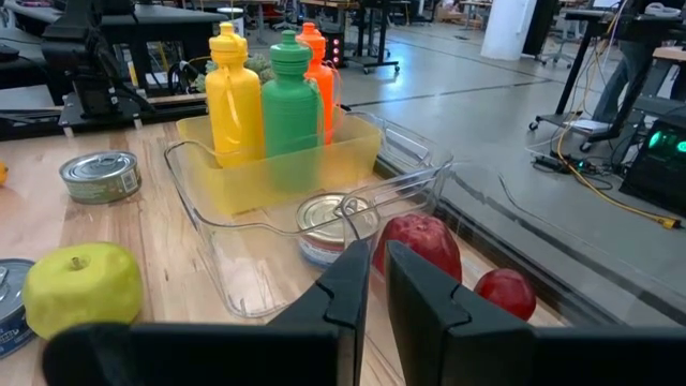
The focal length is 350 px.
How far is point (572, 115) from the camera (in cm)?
317.4
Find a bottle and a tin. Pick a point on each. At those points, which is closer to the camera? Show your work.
Bottle: pixel (311, 32), depth ≈ 48.5 cm
Tin: pixel (323, 241), depth ≈ 32.7 cm
Depths: 32.7 < 48.5
Closer: tin
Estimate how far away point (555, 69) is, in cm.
554.5
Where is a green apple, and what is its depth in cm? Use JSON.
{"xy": [81, 285], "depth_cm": 24.4}
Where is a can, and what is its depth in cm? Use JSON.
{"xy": [101, 175], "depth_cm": 42.9}
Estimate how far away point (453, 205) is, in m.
0.427
